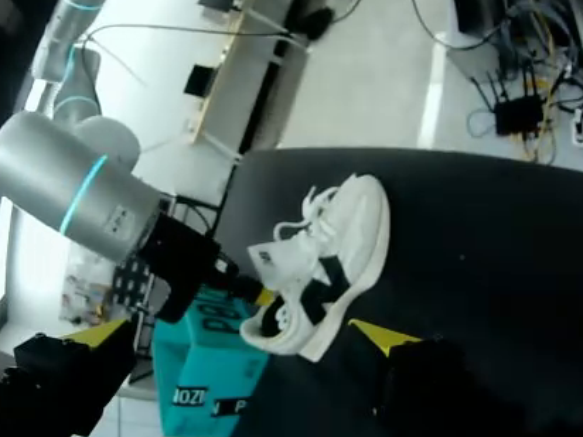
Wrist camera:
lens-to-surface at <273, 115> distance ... 3.04 metres
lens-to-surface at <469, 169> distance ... 0.30 metres
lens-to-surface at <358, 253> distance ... 0.36 metres
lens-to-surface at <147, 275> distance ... 2.76 metres
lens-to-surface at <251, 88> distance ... 3.23 metres
